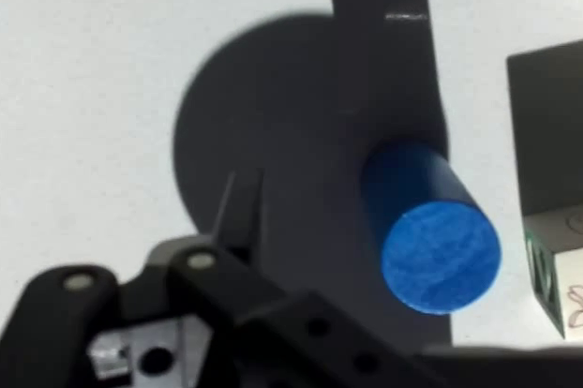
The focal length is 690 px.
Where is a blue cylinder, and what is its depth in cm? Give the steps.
Pixel: (431, 227)
Endpoints: (375, 240), (481, 211)
Size in pixels = √((481 - 375)² + (240 - 211)²) = 110 px
Physical size ≈ 2.6 cm
Distance = focal length · physical size / size in pixels = 690 · 2.6 / 110 = 16.3 cm
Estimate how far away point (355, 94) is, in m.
0.215
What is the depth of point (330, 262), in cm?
22.9
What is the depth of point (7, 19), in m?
0.207
